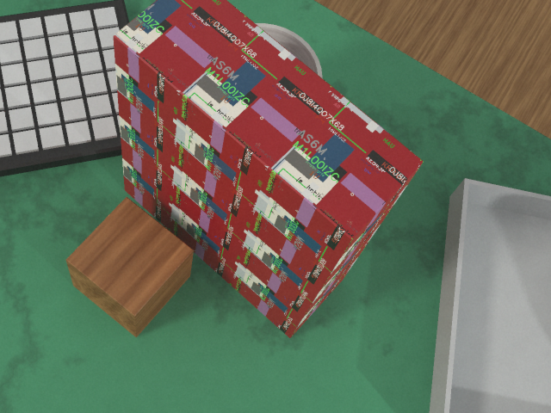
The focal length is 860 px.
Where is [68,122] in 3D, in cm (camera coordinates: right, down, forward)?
(-15.3, -6.2, 63.2)

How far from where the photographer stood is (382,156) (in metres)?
0.44

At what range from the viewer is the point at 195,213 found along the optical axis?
556 millimetres

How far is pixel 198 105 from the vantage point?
17.13 inches

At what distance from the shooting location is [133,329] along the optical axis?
0.57 metres

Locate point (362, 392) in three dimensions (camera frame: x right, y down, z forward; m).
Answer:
(0.060, 0.130, 0.599)

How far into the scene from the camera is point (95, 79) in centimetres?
64.5

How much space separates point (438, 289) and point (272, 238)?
19.3cm

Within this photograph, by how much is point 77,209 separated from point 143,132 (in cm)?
13.3

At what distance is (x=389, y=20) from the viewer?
5.672 ft

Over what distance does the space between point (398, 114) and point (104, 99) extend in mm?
231

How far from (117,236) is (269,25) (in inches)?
7.00

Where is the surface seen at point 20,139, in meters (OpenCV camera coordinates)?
(-0.185, -0.048, 0.618)

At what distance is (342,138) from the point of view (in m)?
0.44

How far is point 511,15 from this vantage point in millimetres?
1774

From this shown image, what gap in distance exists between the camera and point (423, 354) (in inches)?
24.22
